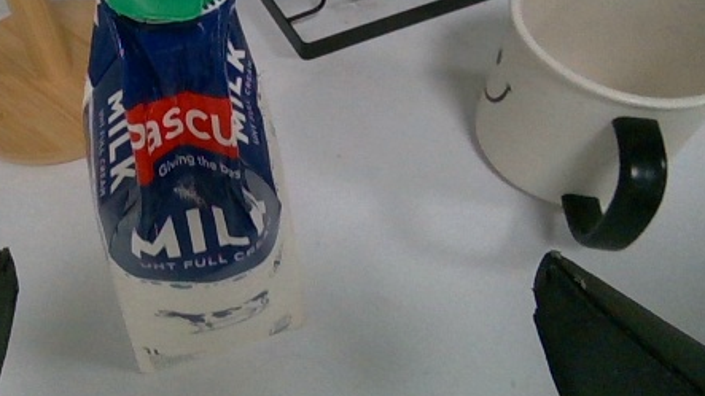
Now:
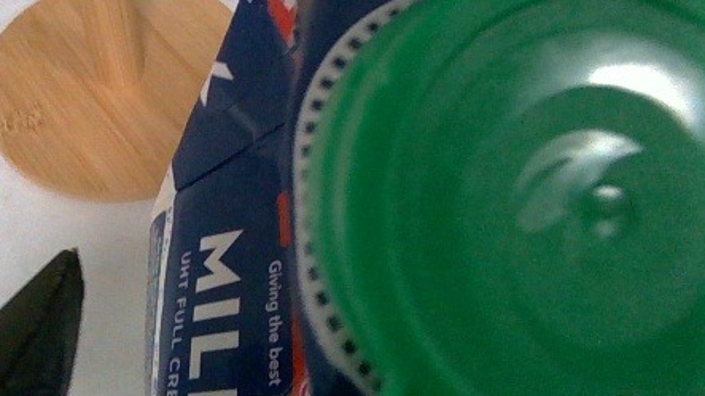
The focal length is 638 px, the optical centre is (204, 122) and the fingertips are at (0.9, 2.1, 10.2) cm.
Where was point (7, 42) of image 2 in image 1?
out of view
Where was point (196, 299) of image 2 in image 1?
[109, 127]
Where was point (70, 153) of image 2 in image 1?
[27, 131]
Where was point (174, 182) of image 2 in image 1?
[91, 83]
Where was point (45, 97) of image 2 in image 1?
[1, 98]
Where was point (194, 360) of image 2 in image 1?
[111, 153]
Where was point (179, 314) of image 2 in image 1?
[101, 138]
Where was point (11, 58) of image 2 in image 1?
out of view
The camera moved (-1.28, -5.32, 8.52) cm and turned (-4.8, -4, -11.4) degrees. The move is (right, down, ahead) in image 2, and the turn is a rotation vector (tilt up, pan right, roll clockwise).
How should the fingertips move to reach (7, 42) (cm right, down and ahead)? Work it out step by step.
In image 1: out of view, so can't triangulate
Depth ≈ 29.8 cm
Right of the camera = (x - centre x) · depth / focal length = (7 - 204) · 29.8 / 638 = -9.2 cm
Down from the camera = (y - centre y) · depth / focal length = (42 - 122) · 29.8 / 638 = -3.7 cm
Offset = (right, down, depth) - fingertips = (-9.2, -3.7, 29.8) - (0.9, 2.1, 10.2) = (-10.1, -5.8, 19.6) cm
Between the fingers? no
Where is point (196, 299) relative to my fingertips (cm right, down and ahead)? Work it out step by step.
In image 1: (109, 127)
Lens distortion: small
Without the rotation = (109, 127) rotated by (4.8, 4, 11.4) degrees = (160, 60)
Parallax in y = 60 - 299 = -239 px
Pixels from centre = 60 - 122 = -62 px
Depth = (focal length · move down - pixels from centre · move ahead) / parallax = (638 · (-5.32) - (-62) · 8.52) / (-239) = (-3394.16 - (-528.24)) / (-239) = -2865.92 / (-239) = 12.0 cm
Right of the camera = (x - centre x) · depth / focal length = (196 - 204) · 12.0 / 638 = -0.2 cm
Down from the camera = (y - centre y) · depth / focal length = (299 - 122) · 12.0 / 638 = 3.3 cm
Offset = (right, down, depth) - fingertips = (-0.2, 3.3, 12.0) - (0.9, 2.1, 10.2) = (-1.1, 1.2, 1.8) cm
Between the fingers? no
